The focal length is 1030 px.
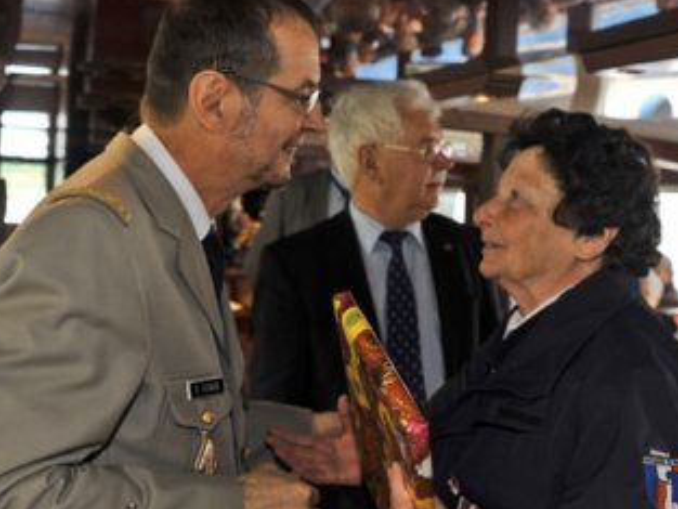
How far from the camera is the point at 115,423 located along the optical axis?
1.37 m

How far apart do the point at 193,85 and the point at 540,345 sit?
0.69 meters

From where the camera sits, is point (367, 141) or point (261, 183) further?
point (367, 141)

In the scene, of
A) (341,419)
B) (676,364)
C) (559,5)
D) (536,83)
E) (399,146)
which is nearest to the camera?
(676,364)

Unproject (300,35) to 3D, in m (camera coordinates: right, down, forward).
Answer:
(-0.06, -0.35, 1.65)

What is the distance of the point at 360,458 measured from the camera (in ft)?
6.20

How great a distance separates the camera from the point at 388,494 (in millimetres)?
1586

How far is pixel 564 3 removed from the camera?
4558mm

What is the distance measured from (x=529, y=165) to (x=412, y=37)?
3862 millimetres

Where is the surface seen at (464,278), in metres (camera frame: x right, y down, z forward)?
(0.36, 0.07, 2.93)

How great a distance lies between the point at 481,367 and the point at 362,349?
1.30 feet

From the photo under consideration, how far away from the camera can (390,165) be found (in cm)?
282

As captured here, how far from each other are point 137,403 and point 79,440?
141 mm

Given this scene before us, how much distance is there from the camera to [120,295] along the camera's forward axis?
139cm

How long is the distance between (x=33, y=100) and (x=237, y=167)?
5493mm

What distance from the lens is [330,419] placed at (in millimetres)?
2066

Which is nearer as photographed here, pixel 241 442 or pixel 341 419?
pixel 241 442

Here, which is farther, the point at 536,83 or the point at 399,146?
the point at 536,83

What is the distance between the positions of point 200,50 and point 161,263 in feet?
1.17

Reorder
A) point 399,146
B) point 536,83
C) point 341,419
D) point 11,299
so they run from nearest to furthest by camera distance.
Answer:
point 11,299, point 341,419, point 399,146, point 536,83

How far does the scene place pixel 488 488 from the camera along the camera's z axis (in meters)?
1.66

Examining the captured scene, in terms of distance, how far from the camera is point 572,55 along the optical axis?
5.03 m

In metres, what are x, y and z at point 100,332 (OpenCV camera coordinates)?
(-0.31, 0.10, 1.36)
